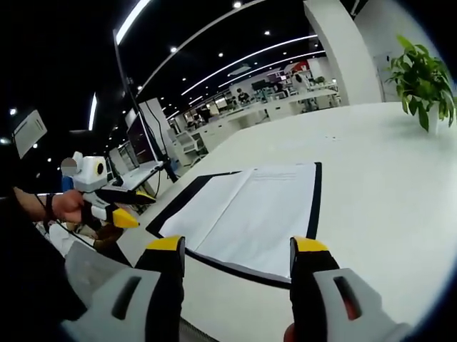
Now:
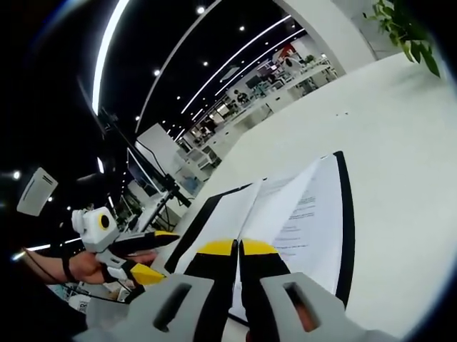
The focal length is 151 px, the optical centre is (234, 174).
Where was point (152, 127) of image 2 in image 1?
[150, 101]
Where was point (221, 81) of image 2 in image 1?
[229, 75]
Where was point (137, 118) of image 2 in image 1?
[139, 88]
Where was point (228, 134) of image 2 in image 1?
[221, 127]
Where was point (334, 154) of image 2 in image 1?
[315, 163]
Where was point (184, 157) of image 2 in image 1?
[172, 137]
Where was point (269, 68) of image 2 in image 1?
[279, 76]
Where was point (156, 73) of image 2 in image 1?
[172, 49]
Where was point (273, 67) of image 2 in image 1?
[283, 77]
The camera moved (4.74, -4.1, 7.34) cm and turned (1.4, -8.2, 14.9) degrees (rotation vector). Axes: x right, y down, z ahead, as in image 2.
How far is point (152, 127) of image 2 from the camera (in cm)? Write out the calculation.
Same point in image 1: (150, 101)
Lens distortion: too large to triangulate
Depth ≈ 441.6 cm
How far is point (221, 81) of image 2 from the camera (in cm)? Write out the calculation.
Same point in image 1: (229, 75)
Lens distortion: too large to triangulate
Depth ≈ 524.7 cm
